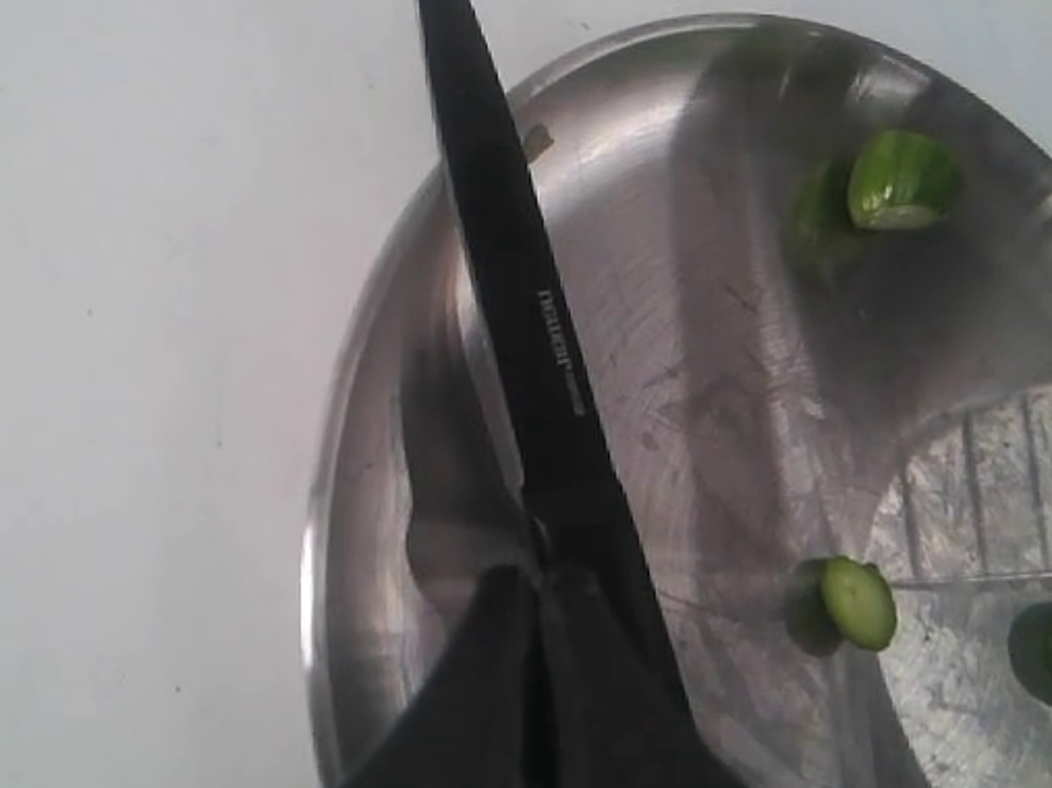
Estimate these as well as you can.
* **the green vegetable at pixel column 907, row 179 span across:** 3 cm
